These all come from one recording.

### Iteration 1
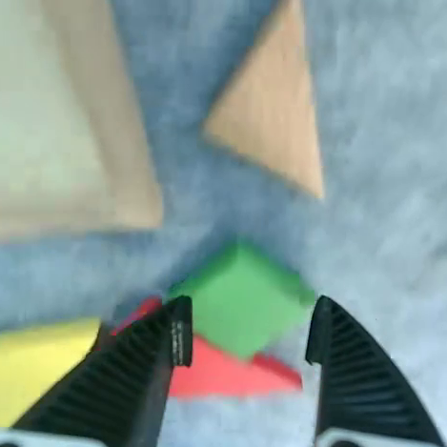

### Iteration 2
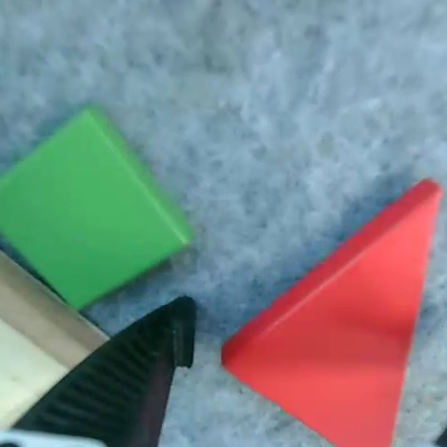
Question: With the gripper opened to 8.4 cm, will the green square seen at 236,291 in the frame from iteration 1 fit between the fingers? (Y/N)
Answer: Y

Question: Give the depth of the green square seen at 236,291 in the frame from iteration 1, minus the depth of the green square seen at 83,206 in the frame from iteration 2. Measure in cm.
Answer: 3.4

